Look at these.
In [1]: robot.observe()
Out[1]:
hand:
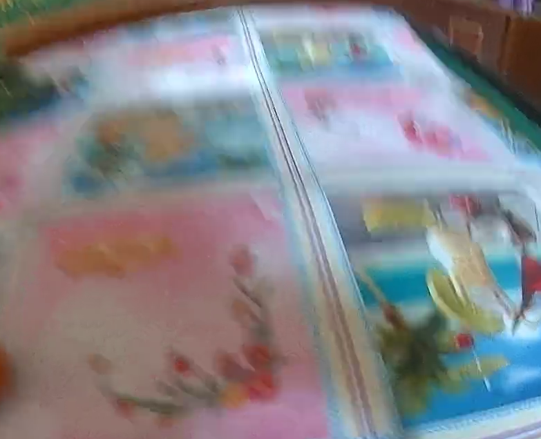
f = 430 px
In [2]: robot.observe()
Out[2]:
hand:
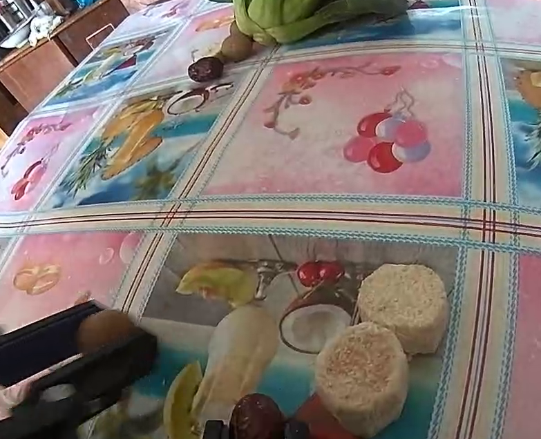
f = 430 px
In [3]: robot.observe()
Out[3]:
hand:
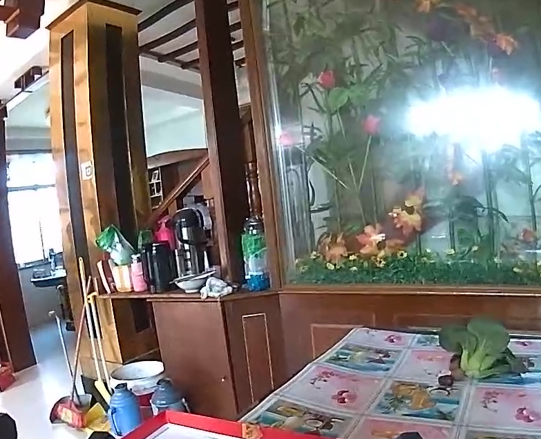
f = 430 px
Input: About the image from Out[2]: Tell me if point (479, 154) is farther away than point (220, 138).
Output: No
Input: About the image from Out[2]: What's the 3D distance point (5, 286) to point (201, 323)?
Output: Approx. 0.159 m
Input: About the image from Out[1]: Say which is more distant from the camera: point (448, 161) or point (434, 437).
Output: Point (448, 161)
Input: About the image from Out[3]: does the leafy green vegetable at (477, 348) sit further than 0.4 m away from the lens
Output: Yes
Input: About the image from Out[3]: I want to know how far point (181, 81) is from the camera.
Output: Approx. 4.622 m
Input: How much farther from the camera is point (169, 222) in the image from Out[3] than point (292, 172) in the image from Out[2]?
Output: 1.906 m
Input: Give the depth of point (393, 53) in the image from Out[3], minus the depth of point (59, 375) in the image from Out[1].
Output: 1.400 m
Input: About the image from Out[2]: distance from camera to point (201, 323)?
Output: Approx. 0.153 m
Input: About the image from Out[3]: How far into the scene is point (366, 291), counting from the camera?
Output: Approx. 1.527 m
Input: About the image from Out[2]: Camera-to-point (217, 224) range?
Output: Approx. 0.185 m
